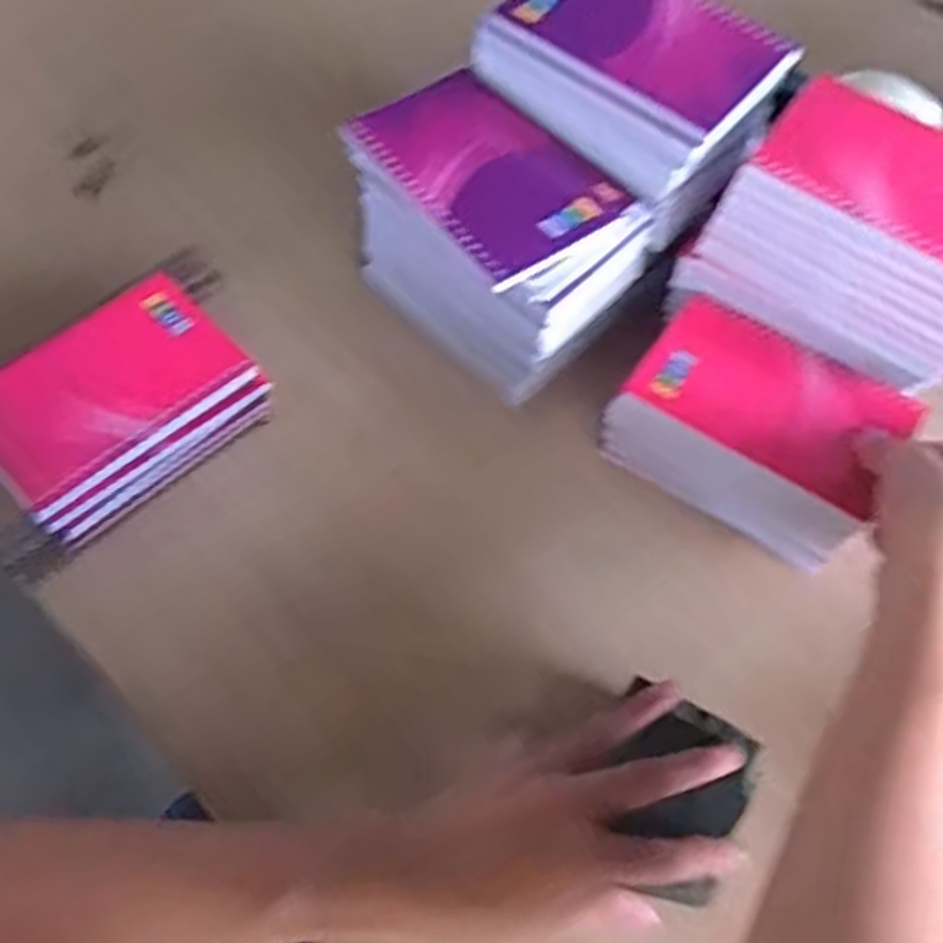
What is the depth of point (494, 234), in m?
0.494
